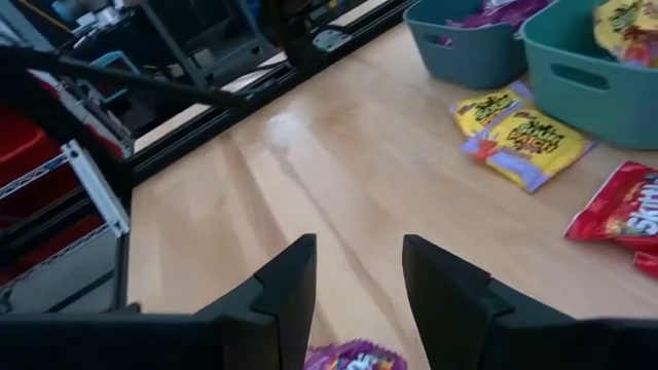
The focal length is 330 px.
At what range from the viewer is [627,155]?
0.26m

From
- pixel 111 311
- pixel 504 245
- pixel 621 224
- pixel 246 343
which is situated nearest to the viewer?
pixel 246 343

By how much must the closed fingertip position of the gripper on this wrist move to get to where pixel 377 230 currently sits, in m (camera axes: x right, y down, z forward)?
(0.033, 0.021, 0.190)

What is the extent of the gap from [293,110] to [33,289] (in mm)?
2409

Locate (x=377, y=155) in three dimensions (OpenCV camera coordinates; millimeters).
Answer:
(54, -35, 369)

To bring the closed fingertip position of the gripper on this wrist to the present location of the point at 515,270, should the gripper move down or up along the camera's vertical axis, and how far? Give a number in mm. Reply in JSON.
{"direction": "down", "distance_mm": 40}

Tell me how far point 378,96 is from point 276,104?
7.35 inches

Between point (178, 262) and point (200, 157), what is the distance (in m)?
0.20

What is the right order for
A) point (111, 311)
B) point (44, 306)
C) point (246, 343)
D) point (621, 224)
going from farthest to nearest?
1. point (44, 306)
2. point (111, 311)
3. point (621, 224)
4. point (246, 343)

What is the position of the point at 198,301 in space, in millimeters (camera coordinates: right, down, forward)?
(-126, 111, 320)

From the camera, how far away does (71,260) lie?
2.08 m

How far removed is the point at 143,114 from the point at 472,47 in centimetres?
271.8

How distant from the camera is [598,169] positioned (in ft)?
0.85

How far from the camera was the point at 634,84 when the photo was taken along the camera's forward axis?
0.21m

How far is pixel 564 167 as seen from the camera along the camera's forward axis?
0.875 ft

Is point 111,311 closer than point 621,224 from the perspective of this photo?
No

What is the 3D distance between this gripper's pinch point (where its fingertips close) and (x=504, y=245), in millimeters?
183

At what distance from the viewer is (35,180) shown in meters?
1.27

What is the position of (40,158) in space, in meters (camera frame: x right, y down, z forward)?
(-1.123, -0.110, 1.281)

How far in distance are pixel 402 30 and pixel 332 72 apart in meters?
0.14

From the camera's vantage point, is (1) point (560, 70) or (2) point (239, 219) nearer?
(1) point (560, 70)

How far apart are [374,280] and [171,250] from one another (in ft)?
0.84

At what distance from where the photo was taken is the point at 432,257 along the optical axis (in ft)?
0.28

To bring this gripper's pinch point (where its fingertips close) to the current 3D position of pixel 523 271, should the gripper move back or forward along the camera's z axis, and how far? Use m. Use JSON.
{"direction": "forward", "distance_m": 0.118}

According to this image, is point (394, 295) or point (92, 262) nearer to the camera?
point (394, 295)

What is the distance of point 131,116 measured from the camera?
8.137 ft

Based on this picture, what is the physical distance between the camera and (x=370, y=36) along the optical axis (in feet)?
1.92
